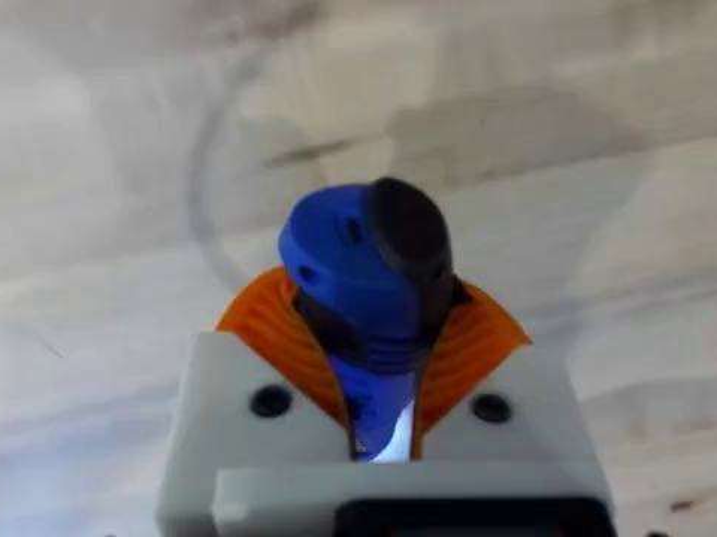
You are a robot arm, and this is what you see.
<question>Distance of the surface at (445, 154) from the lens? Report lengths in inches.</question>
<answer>About 11.5 in from the camera.</answer>
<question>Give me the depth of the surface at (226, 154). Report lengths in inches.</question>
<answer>The camera is 11.4 in from the surface at (226, 154).</answer>
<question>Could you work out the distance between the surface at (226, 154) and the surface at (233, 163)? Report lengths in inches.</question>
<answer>About 0.2 in.</answer>
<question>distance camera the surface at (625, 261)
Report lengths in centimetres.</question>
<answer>I'd say 31.3 cm.</answer>
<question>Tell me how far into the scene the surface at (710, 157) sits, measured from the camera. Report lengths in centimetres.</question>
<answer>The camera is 29.5 cm from the surface at (710, 157).</answer>
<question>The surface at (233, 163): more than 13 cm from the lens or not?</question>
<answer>yes</answer>
